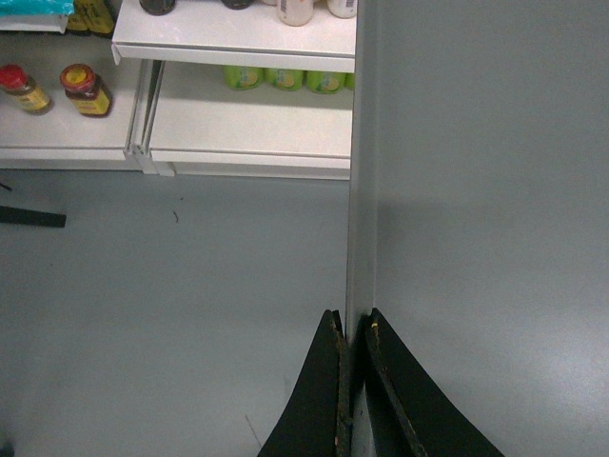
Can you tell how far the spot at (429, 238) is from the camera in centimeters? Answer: 11.1 centimeters
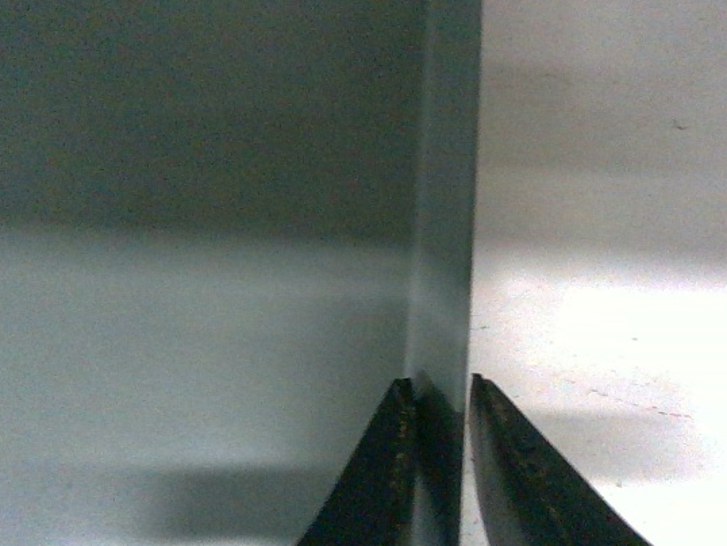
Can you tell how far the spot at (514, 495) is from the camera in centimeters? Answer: 7.2 centimeters
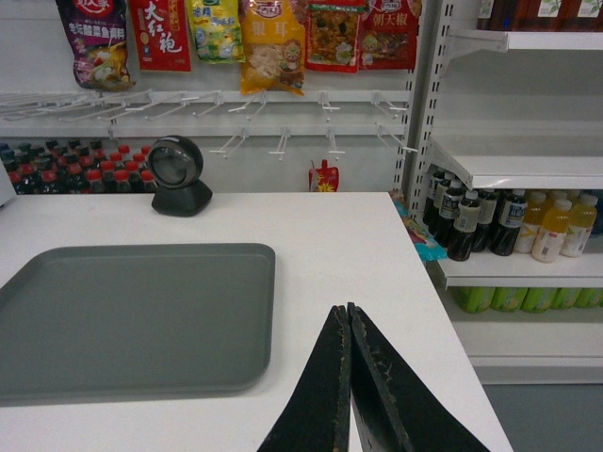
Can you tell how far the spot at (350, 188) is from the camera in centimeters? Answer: 125.0 centimeters
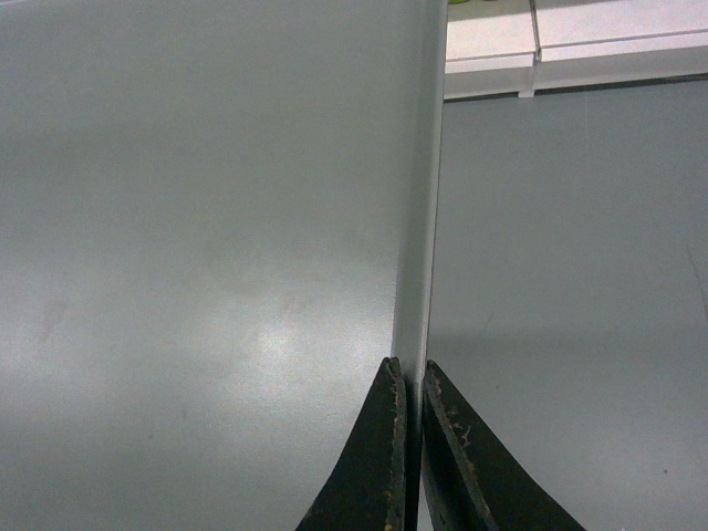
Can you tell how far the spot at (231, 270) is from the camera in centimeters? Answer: 12.3 centimeters
